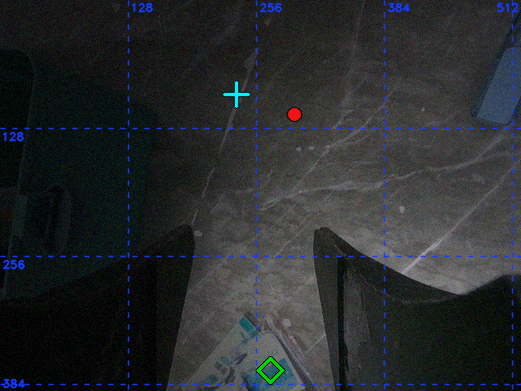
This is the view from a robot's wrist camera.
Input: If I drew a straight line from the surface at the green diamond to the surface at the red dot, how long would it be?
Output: About 0.212 metres.
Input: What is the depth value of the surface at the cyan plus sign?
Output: About 0.293 metres.
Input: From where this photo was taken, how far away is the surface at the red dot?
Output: About 0.273 metres.
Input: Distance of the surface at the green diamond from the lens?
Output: About 0.267 metres.
